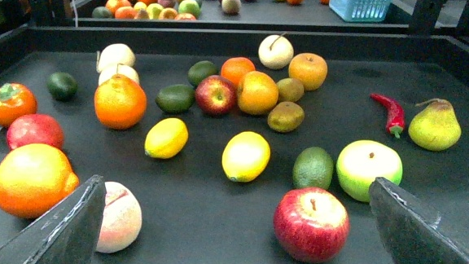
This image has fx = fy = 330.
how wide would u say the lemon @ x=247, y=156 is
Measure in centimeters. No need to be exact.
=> 9
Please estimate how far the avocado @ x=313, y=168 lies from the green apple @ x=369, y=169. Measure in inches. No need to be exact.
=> 3
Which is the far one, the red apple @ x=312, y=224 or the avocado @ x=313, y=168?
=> avocado
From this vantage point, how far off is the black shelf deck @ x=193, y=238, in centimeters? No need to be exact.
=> 41
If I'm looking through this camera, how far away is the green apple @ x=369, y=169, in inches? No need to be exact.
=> 17
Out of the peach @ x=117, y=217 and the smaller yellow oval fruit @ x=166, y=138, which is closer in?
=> peach
